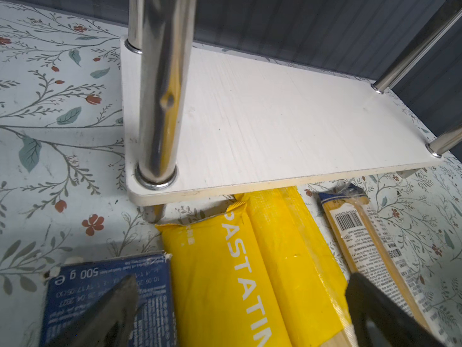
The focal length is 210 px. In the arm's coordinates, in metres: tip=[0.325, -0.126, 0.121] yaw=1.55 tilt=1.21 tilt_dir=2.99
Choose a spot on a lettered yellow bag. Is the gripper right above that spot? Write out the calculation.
Lettered yellow bag: at (217, 286)
Where the gripper would land: (203, 313)
Gap right in the image ~ 0.009 m
Gap up in the image ~ 0.016 m
Image right, in the arm's axes = (cos(yaw), sin(yaw)) = (cos(1.55), sin(1.55)) = (0.021, 1.000)
Image up, in the arm's axes = (-sin(yaw), cos(yaw)) = (-1.000, 0.021)
Move = gap right * image right + gap up * image up = 0.009 * (0.021, 1.000) + 0.016 * (-1.000, 0.021) = (-0.016, 0.009) m
New position = tip + move = (0.325, -0.126) + (-0.016, 0.009) = (0.309, -0.117) m
Distance to move = sqrt((-0.016)**2 + 0.009**2) = 0.018 m
Lined up (within 0.02 m)? 0.018 < 0.02, so yes
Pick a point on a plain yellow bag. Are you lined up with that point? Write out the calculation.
Plain yellow bag: at (293, 253)
Where the gripper would land: (203, 313)
Gap right in the image ~ 0.082 m
Gap up in the image ~ 0.050 m
Image right, in the arm's axes = (cos(yaw), sin(yaw)) = (cos(1.55), sin(1.55)) = (0.021, 1.000)
Image up, in the arm's axes = (-sin(yaw), cos(yaw)) = (-1.000, 0.021)
Move = gap right * image right + gap up * image up = 0.082 * (0.021, 1.000) + 0.050 * (-1.000, 0.021) = (-0.048, 0.083) m
New position = tip + move = (0.325, -0.126) + (-0.048, 0.083) = (0.277, -0.043) m
Distance to move = sqrt((-0.048)**2 + 0.083**2) = 0.096 m
Lined up (within 0.02 m)? 0.096 >= 0.02, so no
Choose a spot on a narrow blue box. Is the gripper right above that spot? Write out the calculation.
Narrow blue box: at (109, 279)
Where the gripper would land: (203, 313)
Gap right in the image ~ -0.066 m
Gap up in the image ~ 0.013 m
Image right, in the arm's axes = (cos(yaw), sin(yaw)) = (cos(1.55), sin(1.55)) = (0.021, 1.000)
Image up, in the arm's axes = (-sin(yaw), cos(yaw)) = (-1.000, 0.021)
Move = gap right * image right + gap up * image up = -0.066 * (0.021, 1.000) + 0.013 * (-1.000, 0.021) = (-0.014, -0.066) m
New position = tip + move = (0.325, -0.126) + (-0.014, -0.066) = (0.311, -0.192) m
Distance to move = sqrt((-0.014)**2 + (-0.066)**2) = 0.067 m
Lined up (within 0.02 m)? 0.067 >= 0.02, so no
